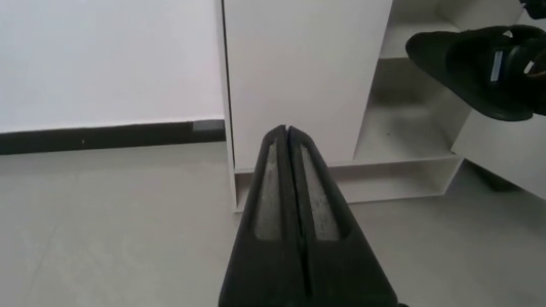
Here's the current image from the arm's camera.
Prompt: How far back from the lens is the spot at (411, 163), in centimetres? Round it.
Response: Close to 84 cm.

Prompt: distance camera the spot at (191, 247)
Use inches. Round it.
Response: 26 in or so.

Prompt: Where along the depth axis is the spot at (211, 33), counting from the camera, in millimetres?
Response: Estimated at 695 mm.

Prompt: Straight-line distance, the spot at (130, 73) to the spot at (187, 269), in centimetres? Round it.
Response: Looks like 44 cm.

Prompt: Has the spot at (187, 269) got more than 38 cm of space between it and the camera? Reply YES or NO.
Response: YES

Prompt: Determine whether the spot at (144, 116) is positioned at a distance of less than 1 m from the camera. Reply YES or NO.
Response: YES

